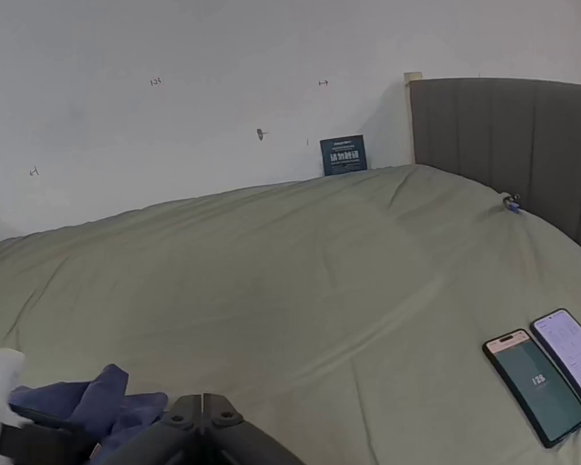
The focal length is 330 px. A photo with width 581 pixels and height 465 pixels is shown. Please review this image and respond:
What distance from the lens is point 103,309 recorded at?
0.516m

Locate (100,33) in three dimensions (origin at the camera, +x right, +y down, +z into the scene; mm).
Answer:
(-661, -793, 954)

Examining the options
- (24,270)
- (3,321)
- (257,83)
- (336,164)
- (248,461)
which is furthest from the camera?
(336,164)

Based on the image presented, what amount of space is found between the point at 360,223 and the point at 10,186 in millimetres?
1462

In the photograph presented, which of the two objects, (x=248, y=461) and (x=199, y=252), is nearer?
(x=248, y=461)

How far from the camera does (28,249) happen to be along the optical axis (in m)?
0.890

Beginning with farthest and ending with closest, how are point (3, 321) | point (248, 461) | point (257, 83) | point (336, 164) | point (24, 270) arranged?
1. point (336, 164)
2. point (257, 83)
3. point (24, 270)
4. point (3, 321)
5. point (248, 461)

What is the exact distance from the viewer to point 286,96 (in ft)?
3.842

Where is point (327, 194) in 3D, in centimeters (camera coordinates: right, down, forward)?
(10.9, -10.9, 95.8)

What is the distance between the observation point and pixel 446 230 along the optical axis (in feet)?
2.070

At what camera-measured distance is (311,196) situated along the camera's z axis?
96.1 centimetres

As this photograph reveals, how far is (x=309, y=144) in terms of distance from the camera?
1250 mm

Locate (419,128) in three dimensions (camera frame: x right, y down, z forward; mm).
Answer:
(477, -368, 1108)

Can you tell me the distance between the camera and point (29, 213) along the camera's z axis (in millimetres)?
1148

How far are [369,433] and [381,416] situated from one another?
24 mm

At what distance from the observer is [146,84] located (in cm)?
106.8

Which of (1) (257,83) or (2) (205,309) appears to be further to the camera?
(1) (257,83)

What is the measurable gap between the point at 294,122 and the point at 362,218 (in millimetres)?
610

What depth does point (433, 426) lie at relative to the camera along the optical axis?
0.287m

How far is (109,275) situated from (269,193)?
22.52 inches

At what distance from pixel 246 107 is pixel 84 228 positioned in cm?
74.9

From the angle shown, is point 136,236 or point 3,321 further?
point 136,236

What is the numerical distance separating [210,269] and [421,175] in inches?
28.37
